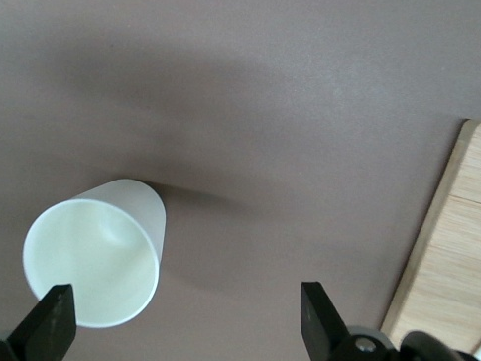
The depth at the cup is 27.7 centimeters.
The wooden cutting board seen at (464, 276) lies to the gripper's right.
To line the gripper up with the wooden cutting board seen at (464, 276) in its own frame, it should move 18.7 centimeters to the right and 4.0 centimeters down.
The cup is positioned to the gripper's left.
